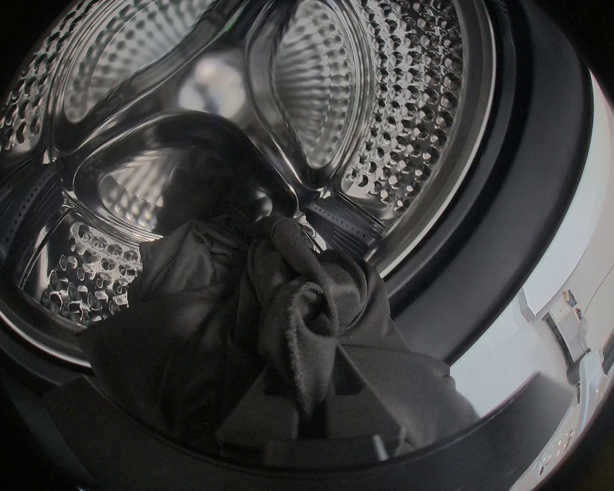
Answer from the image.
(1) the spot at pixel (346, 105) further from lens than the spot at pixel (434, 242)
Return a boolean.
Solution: true
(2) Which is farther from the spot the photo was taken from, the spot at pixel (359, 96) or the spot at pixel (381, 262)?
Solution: the spot at pixel (359, 96)
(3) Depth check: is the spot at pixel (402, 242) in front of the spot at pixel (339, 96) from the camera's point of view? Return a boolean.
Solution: true
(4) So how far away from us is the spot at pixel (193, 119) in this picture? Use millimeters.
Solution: approx. 139 mm
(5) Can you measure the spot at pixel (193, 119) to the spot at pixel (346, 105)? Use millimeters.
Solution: approx. 257 mm
